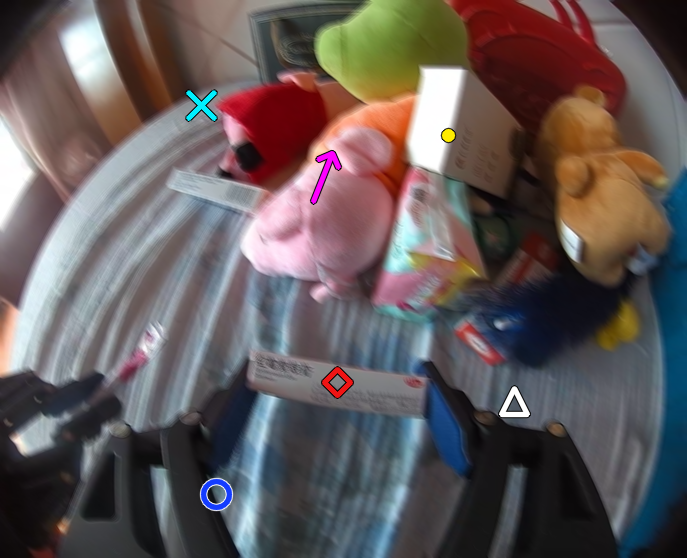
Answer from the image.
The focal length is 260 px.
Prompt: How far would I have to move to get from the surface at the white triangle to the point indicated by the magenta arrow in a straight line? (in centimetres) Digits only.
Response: 22.5

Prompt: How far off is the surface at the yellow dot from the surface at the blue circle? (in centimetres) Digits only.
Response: 28.6

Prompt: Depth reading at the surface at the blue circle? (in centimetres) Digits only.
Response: 13.8

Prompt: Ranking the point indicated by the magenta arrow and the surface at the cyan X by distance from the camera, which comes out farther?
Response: surface at the cyan X

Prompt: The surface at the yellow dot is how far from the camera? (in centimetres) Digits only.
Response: 12.6

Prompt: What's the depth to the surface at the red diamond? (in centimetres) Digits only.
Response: 9.6

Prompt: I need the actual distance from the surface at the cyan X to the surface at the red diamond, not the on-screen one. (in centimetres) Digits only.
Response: 60.3

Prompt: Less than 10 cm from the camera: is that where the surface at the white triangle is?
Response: no

